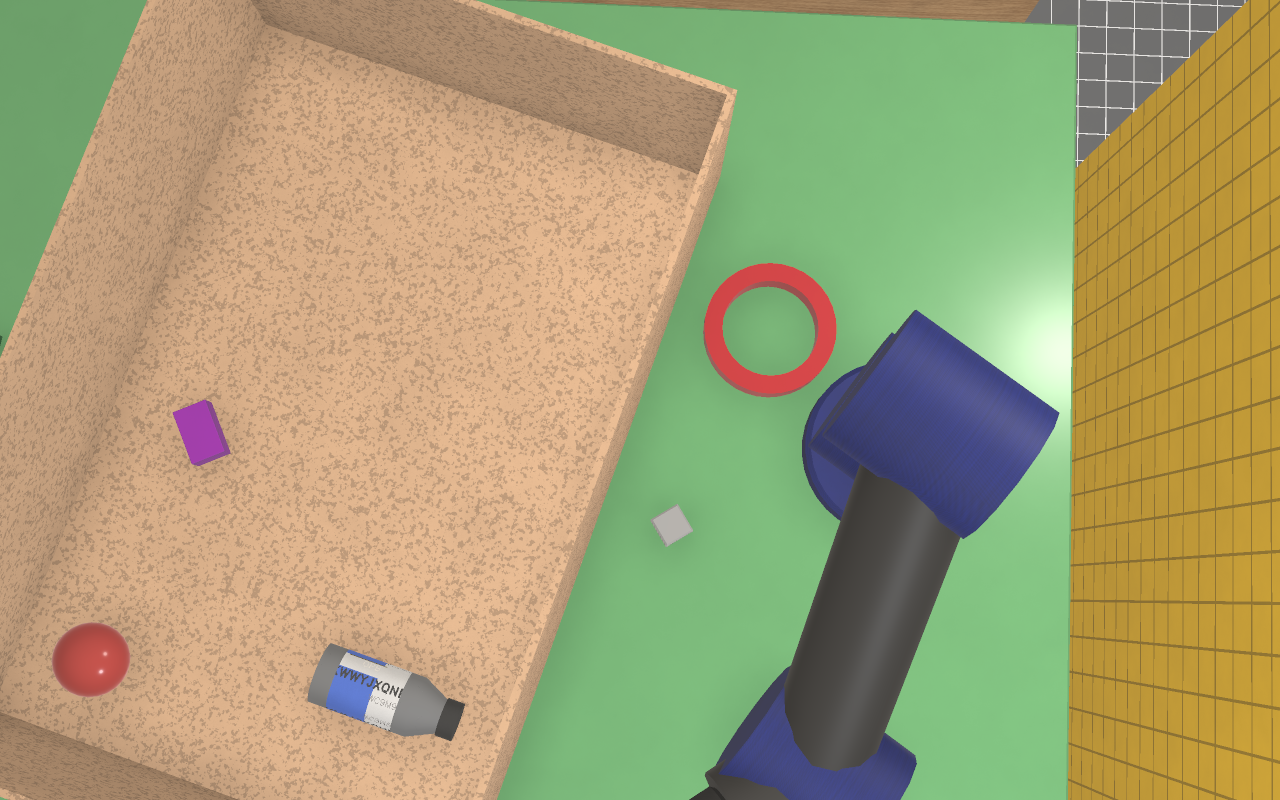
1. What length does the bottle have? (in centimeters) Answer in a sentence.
The estimate for the length of the bottle is 11 cm.
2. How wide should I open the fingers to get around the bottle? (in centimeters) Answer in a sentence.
Measured across, the bottle comes to 5 cm.
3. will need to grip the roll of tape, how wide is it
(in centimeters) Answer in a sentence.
From the image, the width of the roll of tape is estimated at 11 cm.
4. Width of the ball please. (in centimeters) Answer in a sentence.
The ball has a width of 6 cm.
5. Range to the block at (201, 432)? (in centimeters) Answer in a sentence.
The depth of the block at (201, 432) is 123 cm.
